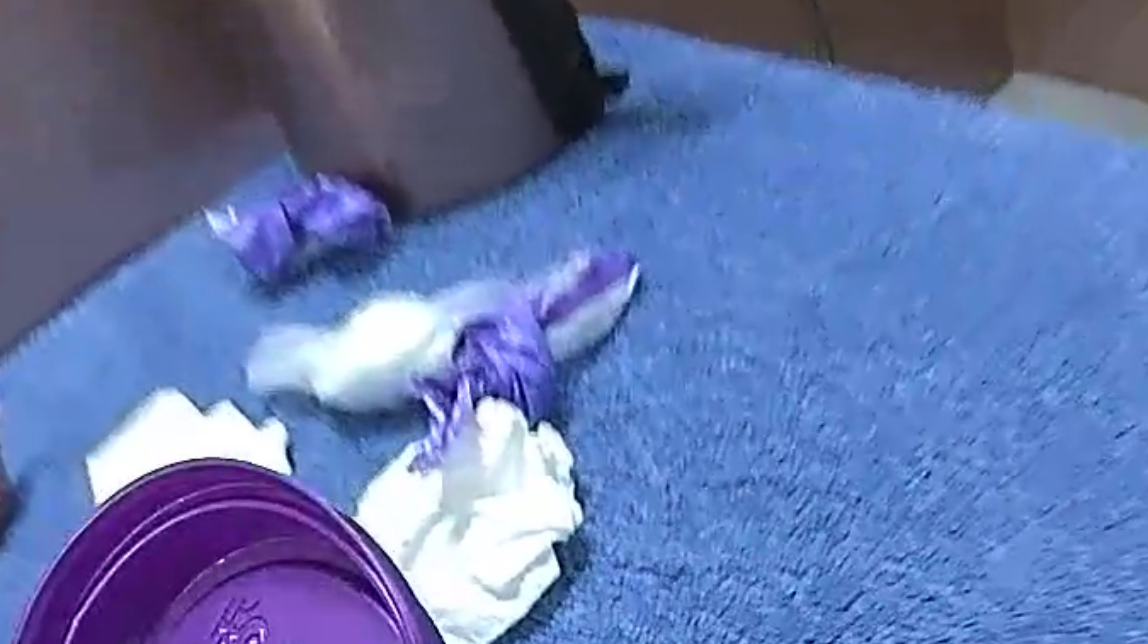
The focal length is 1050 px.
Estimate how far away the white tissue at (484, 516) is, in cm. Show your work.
Real size ≈ 4.4 cm
Edges: (443, 456), (541, 597)
Size in pixels = √((541 - 443)² + (597 - 456)²) = 172 px
Depth = focal length × real size / size in pixels = 1050 × 4.4 / 172 = 26.9 cm
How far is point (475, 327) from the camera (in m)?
0.312
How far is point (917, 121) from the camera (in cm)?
34.0
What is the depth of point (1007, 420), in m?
0.233
